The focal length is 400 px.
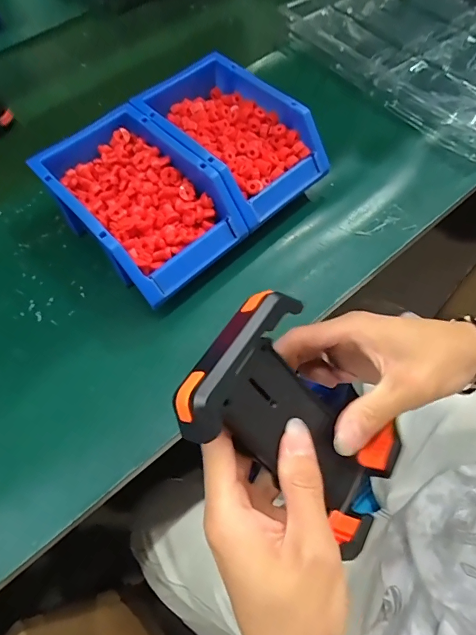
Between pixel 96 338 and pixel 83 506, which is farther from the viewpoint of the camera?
pixel 96 338

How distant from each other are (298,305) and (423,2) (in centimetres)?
68.1

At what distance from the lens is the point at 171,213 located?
38.0 cm

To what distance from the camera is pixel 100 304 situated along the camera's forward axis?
0.398 m

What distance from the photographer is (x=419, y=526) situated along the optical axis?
0.420 metres

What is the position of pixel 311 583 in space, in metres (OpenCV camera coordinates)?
(0.034, 0.123, 0.187)

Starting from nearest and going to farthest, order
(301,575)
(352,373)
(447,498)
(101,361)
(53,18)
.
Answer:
(301,575), (352,373), (101,361), (447,498), (53,18)

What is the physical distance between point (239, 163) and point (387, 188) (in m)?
0.179

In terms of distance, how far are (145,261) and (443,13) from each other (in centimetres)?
63.0

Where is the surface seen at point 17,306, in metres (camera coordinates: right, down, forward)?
(-0.219, -0.011, 0.402)

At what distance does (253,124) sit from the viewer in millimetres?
429

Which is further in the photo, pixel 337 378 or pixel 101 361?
pixel 101 361

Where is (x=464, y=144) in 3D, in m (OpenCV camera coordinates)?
(0.265, -0.203, 0.473)

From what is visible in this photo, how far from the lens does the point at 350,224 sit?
43.7 cm

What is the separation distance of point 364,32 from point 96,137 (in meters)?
0.455

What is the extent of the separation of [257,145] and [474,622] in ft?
1.534

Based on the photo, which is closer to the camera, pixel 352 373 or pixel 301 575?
pixel 301 575

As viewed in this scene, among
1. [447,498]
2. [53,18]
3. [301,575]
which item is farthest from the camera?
[53,18]

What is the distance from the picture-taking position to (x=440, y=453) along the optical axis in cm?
50.1

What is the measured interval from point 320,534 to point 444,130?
0.478 m

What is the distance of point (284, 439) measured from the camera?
22.4 centimetres

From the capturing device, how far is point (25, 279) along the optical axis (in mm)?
418

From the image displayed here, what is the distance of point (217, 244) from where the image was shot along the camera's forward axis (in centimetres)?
38.7
